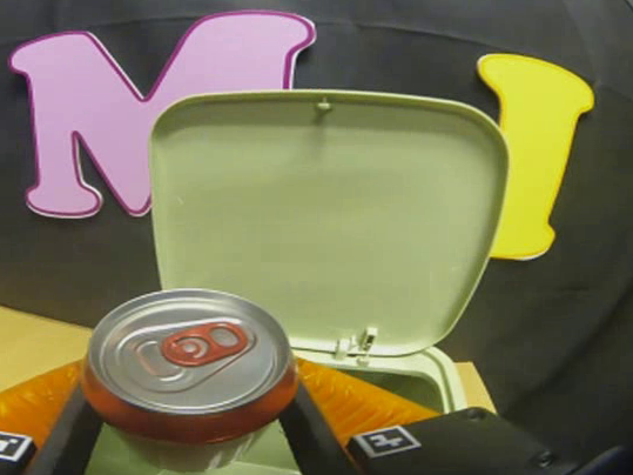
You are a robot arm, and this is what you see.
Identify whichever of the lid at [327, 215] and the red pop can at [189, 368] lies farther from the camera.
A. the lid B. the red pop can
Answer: A.
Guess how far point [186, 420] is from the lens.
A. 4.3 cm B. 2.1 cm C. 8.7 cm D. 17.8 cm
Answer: C.
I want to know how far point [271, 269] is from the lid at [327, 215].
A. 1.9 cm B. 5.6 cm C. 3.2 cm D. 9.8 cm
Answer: B.
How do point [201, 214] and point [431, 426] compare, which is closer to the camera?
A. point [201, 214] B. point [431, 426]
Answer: B.
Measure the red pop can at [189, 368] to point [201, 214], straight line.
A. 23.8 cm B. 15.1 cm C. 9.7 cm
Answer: B.
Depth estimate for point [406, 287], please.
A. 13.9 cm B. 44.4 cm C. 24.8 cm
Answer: C.
